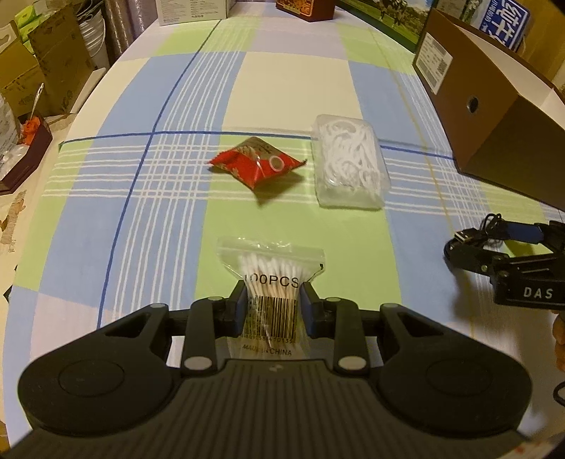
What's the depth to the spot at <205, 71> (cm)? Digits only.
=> 29
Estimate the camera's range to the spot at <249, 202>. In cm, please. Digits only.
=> 20
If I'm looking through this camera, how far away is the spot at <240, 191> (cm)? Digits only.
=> 21
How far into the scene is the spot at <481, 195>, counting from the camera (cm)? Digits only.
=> 23
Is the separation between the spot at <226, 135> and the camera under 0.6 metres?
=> Yes
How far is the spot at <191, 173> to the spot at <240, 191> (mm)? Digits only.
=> 47
